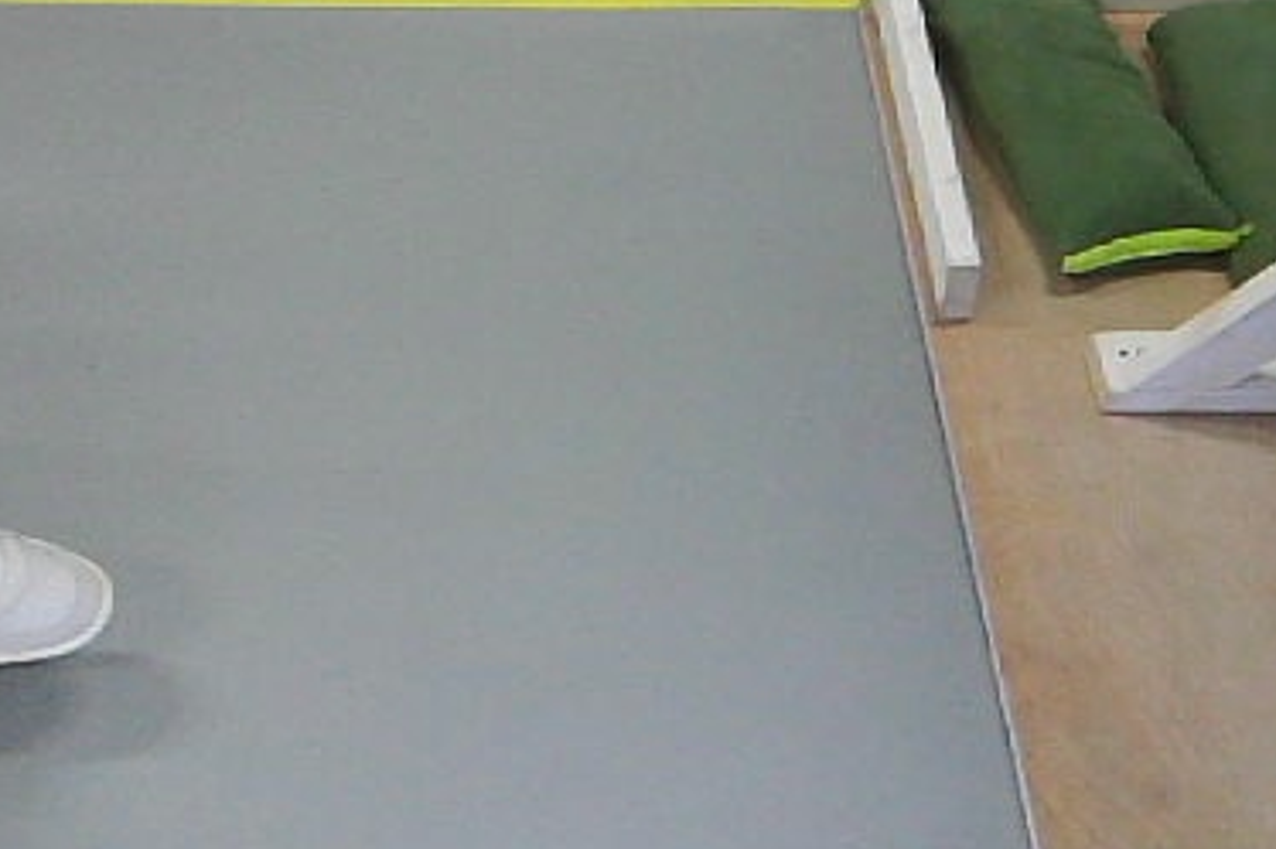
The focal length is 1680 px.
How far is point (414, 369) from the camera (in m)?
1.72
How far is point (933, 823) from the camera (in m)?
1.39
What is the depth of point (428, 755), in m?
1.44
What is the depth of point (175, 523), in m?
1.58
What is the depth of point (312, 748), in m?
1.44
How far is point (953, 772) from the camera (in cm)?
140.8
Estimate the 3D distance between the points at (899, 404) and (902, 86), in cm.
42.3
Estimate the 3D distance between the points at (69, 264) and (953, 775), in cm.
106.4
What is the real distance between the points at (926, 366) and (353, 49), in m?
0.82
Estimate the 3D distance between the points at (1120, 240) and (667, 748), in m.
0.74
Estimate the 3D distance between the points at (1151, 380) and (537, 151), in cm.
71.2
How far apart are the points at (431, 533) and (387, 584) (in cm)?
6.7
